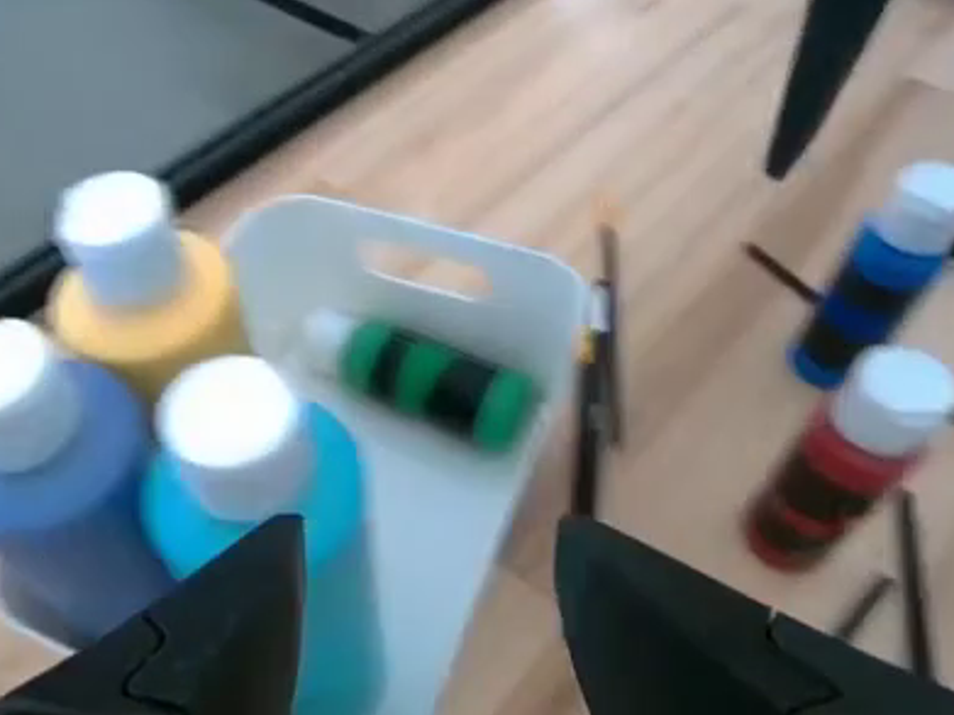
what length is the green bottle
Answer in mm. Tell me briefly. Probably 104 mm.
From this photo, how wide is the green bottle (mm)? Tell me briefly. Roughly 31 mm.
